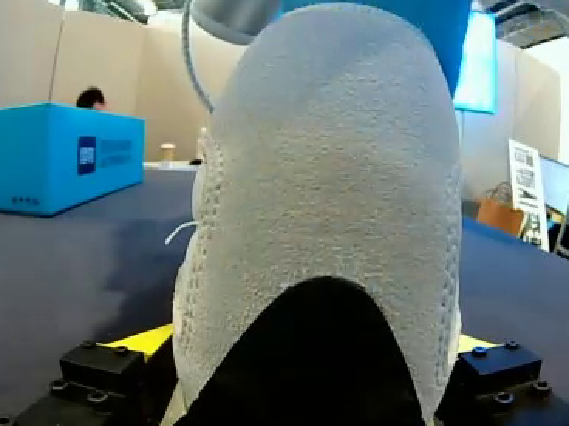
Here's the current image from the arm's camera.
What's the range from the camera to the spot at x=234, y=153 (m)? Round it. 0.07 m
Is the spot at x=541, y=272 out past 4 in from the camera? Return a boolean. True
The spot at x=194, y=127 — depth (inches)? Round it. 95 in
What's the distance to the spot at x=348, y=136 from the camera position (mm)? 61 mm
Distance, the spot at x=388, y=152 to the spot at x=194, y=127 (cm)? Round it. 253 cm
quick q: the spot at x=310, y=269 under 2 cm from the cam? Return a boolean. False
